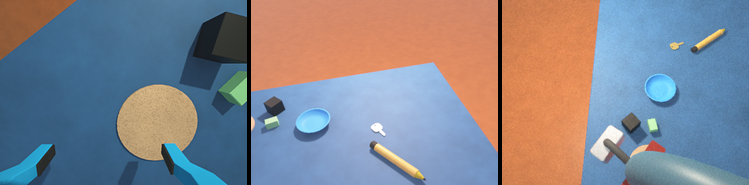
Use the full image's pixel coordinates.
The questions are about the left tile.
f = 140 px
The forward offset of the block at (235, 89) from the gripper's fingertips along the gripper's axis is 3 centimeters.
The forward offset of the cube at (223, 39) from the gripper's fingertips along the gripper's axis is 2 centimeters.
The forward offset of the coaster from the gripper's fingertips along the gripper's axis is 5 centimeters.
Relative to my fingers, the coaster is on my right.
Depth aside, aligning with the cube at (223, 39) needs a move of 10 centimeters right and 9 centimeters up.
